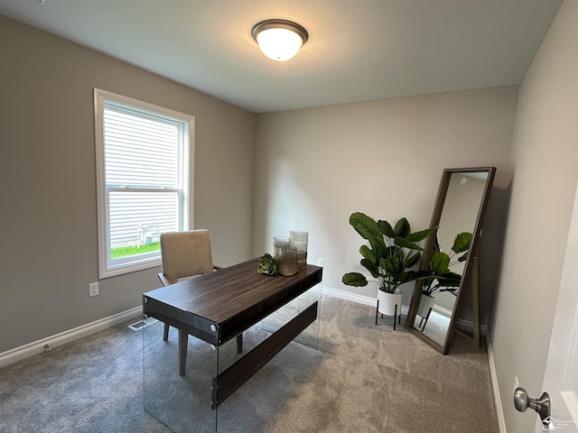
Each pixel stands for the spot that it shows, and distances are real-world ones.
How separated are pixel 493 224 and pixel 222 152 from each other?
3144 mm

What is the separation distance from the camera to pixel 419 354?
243cm

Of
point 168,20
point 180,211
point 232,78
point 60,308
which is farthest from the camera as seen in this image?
point 180,211

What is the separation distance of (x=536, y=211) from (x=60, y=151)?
3272 millimetres

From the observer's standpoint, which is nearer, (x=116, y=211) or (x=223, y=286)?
(x=223, y=286)

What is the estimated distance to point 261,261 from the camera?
7.22 feet

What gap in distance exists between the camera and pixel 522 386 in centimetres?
141

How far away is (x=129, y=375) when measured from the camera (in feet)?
6.64

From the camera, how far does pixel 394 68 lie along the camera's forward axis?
7.88 ft

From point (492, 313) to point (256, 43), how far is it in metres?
3.12

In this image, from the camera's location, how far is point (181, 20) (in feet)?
6.04

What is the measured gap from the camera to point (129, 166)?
277 cm

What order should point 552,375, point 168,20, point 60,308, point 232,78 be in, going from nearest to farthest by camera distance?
point 552,375
point 168,20
point 60,308
point 232,78

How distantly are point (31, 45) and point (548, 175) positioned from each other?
3.36m

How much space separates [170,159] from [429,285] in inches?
122

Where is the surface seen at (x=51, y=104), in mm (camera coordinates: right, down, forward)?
(-1827, -863, 2158)

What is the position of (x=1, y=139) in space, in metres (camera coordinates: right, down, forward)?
(-1.99, -0.53, 1.94)

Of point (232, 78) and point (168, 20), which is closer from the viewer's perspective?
point (168, 20)

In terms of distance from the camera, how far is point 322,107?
11.8 ft

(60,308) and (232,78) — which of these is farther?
(232,78)

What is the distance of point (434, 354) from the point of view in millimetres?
2445

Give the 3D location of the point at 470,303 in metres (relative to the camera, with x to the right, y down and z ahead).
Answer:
(1.86, 0.90, 2.89)

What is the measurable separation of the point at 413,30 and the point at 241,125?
2564 millimetres
